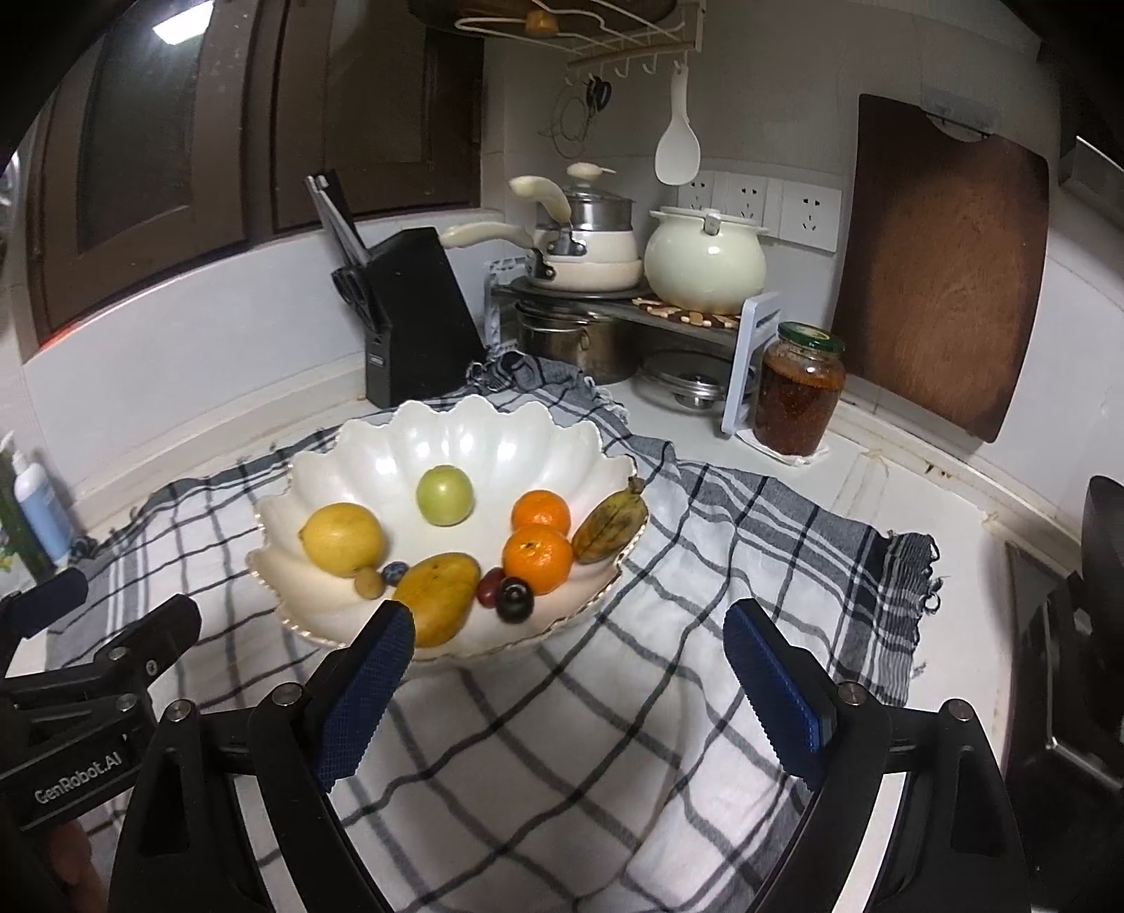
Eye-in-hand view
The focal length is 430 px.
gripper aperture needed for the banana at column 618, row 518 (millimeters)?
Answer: 29
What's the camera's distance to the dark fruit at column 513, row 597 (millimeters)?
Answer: 258
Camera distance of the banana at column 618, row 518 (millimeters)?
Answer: 239
